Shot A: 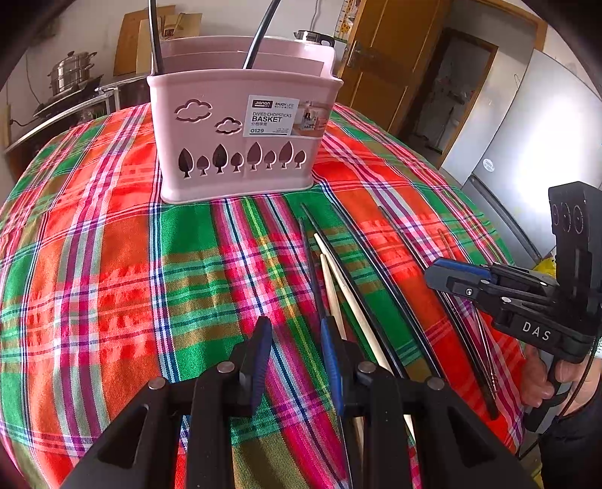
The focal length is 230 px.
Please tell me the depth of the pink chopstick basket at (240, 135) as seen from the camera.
15.1 cm.

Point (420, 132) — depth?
273.7 cm.

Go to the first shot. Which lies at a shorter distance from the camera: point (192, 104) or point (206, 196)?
Point (192, 104).

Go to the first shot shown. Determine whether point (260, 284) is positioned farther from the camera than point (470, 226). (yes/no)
No.

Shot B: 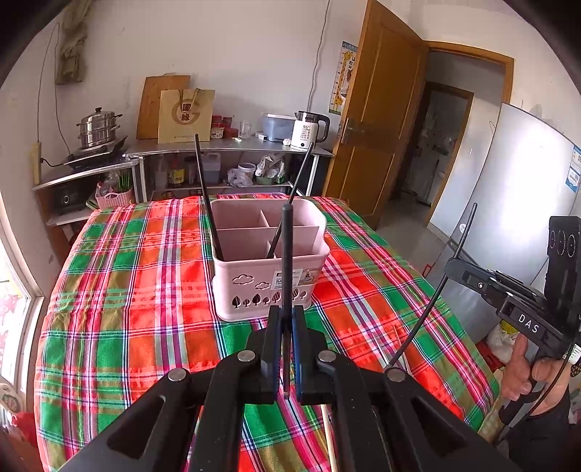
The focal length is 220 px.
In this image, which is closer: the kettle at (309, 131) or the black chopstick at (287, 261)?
The black chopstick.

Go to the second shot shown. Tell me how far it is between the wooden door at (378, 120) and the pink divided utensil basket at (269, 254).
151.2 cm.

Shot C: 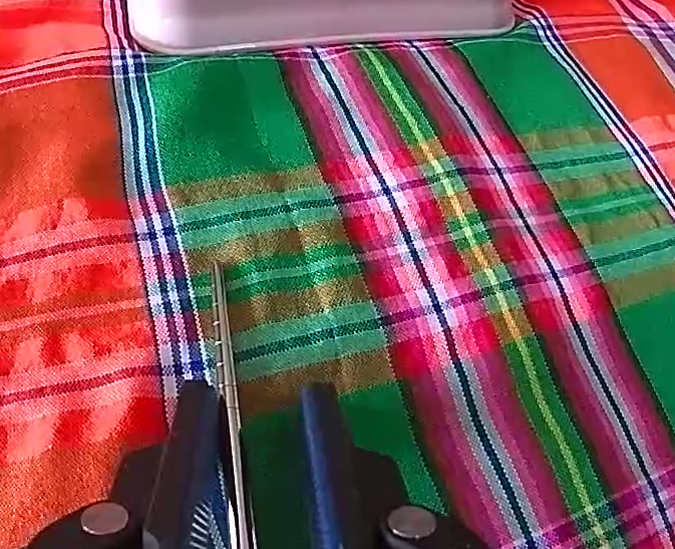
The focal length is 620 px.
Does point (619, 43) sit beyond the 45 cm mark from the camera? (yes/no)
No.

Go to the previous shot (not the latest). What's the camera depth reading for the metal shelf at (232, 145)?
109.5 cm.

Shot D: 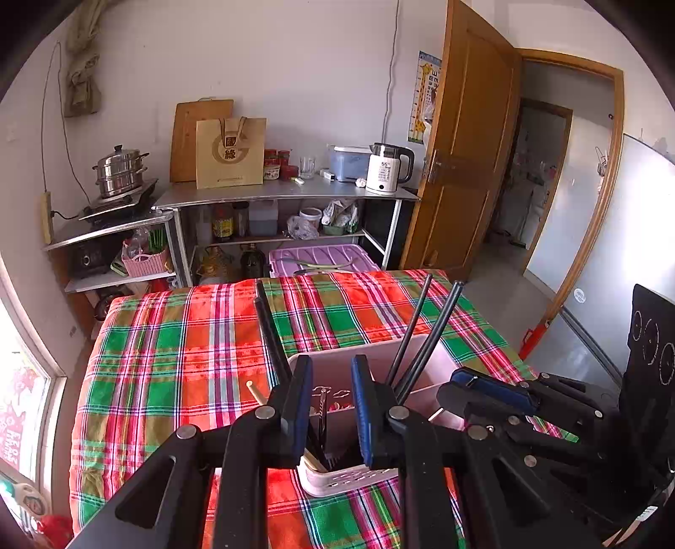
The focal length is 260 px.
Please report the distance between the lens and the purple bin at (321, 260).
135.2 cm.

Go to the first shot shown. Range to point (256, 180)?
19.1 cm.

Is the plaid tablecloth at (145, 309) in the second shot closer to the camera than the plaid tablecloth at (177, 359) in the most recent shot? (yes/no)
Yes.

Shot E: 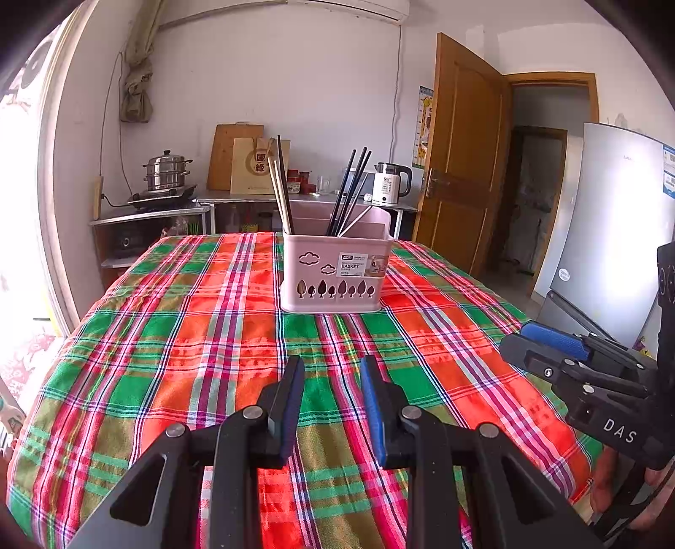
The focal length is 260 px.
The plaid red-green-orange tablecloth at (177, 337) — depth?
27.1 cm.

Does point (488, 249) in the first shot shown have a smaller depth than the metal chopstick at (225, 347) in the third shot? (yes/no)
No.

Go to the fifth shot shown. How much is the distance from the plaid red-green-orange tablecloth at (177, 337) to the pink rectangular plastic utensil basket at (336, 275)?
21.9 cm.

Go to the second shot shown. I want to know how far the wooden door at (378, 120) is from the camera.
126.6 cm.

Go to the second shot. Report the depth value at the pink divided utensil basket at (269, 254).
27.6 cm.

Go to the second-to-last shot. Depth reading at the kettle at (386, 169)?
104.4 cm.

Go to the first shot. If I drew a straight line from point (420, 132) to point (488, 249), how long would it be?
354.5 cm.

